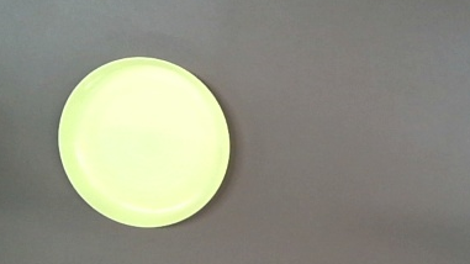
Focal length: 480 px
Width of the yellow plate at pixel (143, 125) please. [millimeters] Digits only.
184
